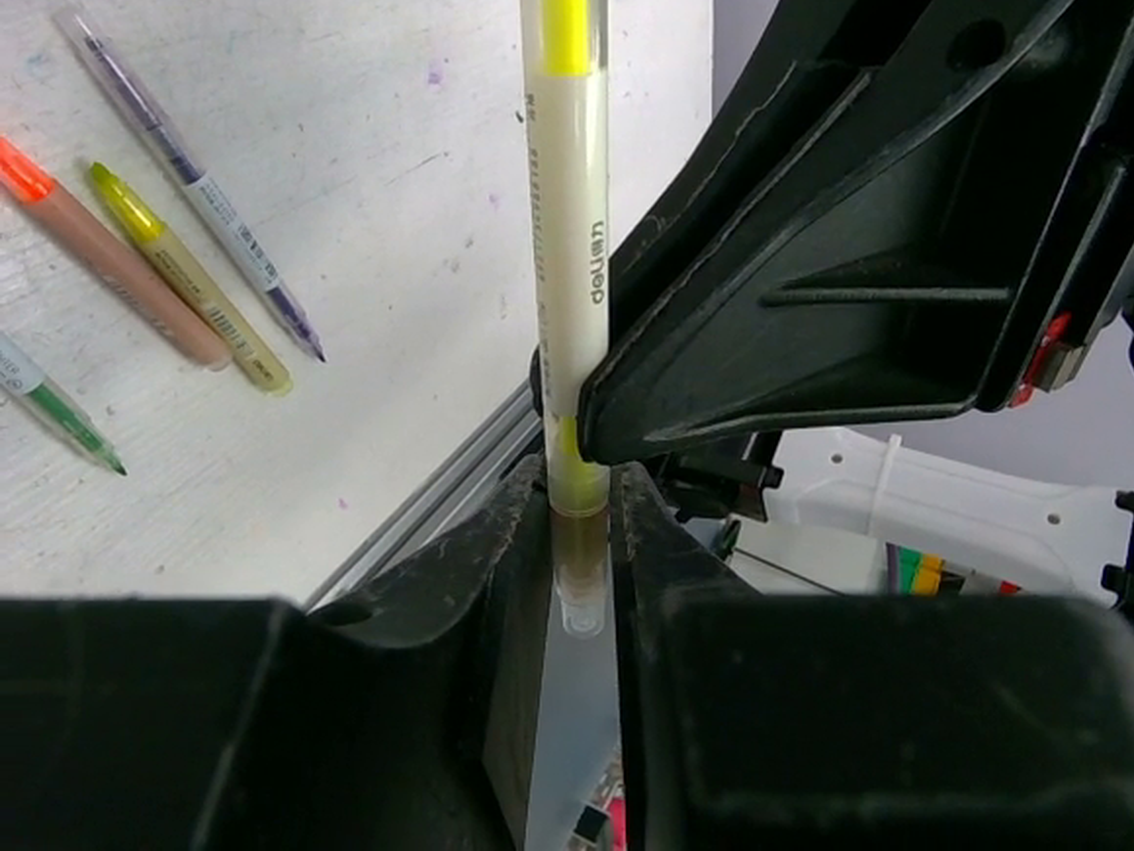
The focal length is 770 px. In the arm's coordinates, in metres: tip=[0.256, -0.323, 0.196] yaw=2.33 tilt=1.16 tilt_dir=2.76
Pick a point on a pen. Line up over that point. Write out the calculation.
Pen: pixel (145, 116)
Spot straight below the gripper: (31, 320)
Offset right in the image ≈ 0.045 m
Offset up in the image ≈ 0.051 m
Image right, in the arm's axes = (cos(yaw), sin(yaw)) = (cos(2.33), sin(2.33)) = (-0.688, 0.725)
Image up, in the arm's axes = (-sin(yaw), cos(yaw)) = (-0.725, -0.688)
Move = offset right * image right + offset up * image up = 0.045 * (-0.688, 0.725) + 0.051 * (-0.725, -0.688) = (-0.068, -0.002) m
New position = tip + move = (0.256, -0.323) + (-0.068, -0.002) = (0.188, -0.325) m
Length of the move = sqrt((-0.068)^2 + (-0.002)^2) = 0.068 m
Lined up before the move (within 0.02 m)? 0.068 >= 0.02, so no
